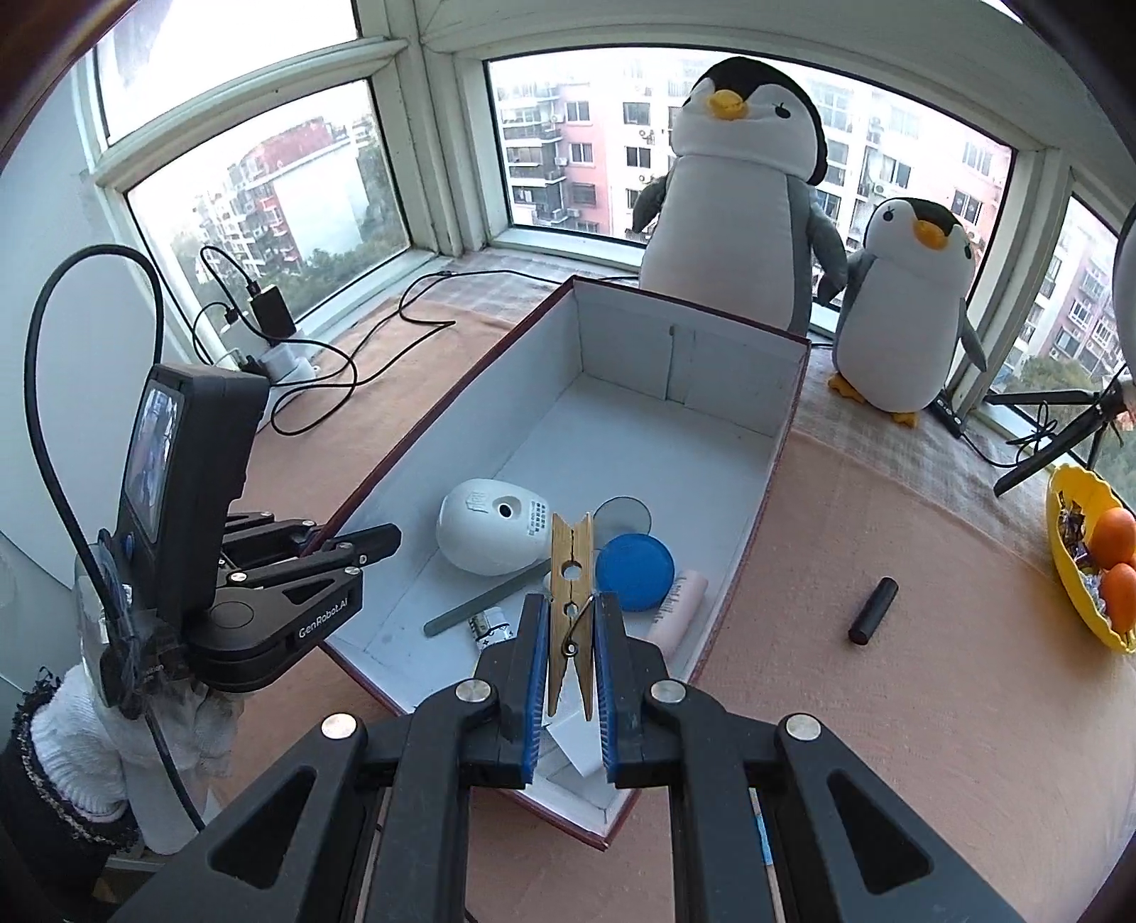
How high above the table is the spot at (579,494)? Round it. Roughly 0 inches.
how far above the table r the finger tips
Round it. Roughly 5 inches.
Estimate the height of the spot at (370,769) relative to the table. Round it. Roughly 8 inches.
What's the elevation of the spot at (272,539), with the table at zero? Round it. Roughly 4 inches.
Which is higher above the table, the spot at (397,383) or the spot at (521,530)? The spot at (521,530).
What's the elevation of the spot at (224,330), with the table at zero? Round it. Roughly 4 inches.
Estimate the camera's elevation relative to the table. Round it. Roughly 10 inches.
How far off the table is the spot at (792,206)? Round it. Roughly 6 inches.
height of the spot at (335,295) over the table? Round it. Roughly 1 inch.
